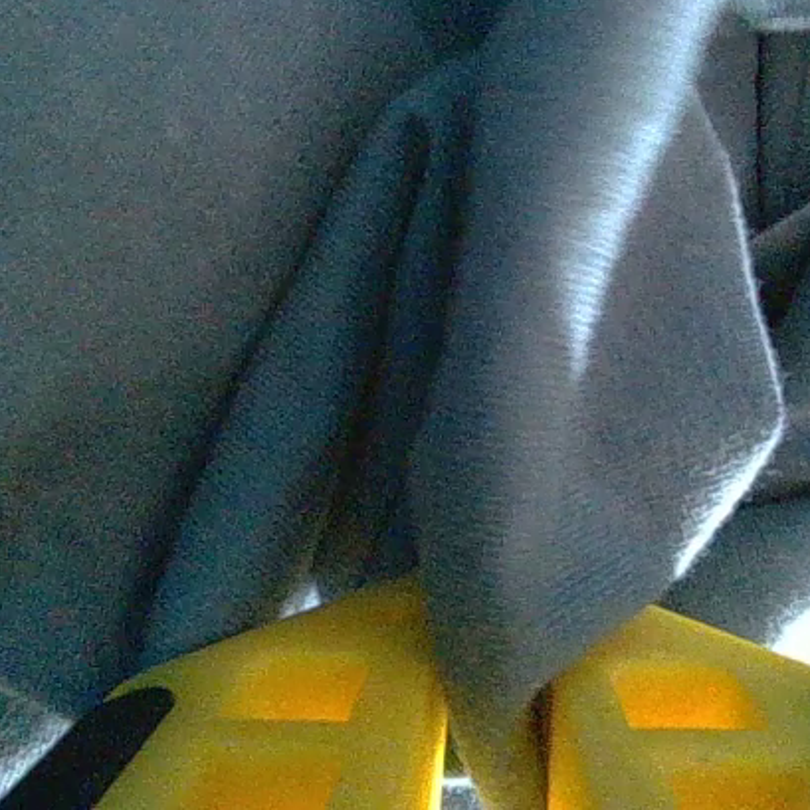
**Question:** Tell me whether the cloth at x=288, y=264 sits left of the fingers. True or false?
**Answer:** true

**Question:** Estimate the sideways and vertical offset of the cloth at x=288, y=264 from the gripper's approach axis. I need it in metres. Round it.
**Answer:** left 0.03 m; up 0.04 m

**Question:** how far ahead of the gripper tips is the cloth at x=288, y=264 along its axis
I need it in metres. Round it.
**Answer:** 0.02 m

